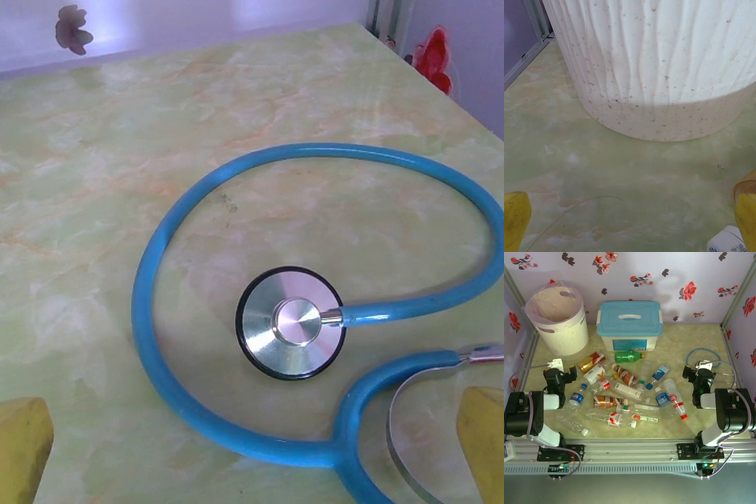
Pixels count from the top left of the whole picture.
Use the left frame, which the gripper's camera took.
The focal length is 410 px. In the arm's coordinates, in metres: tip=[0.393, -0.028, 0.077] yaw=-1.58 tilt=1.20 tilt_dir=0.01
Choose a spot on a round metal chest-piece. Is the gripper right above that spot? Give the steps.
Round metal chest-piece: pixel (291, 322)
Spot straight below the gripper: (262, 489)
Error right in the image ≈ 0.015 m
Error up in the image ≈ 0.054 m
Image right, in the arm's axes = (cos(yaw), sin(yaw)) = (cos(-1.58), sin(-1.58)) = (-0.009, -1.000)
Image up, in the arm's axes = (-sin(yaw), cos(yaw)) = (1.000, -0.009)
Move = error right · image right + error up · image up = 0.015 · (-0.009, -1.000) + 0.054 · (1.000, -0.009) = (0.054, -0.015) m
Target = tip + move = (0.393, -0.028) + (0.054, -0.015) = (0.447, -0.043) m
Distance to move = √(0.054² + (-0.015)²) = 0.056 m
Lined up (within 0.02 m)? 0.056 ≥ 0.02, so no
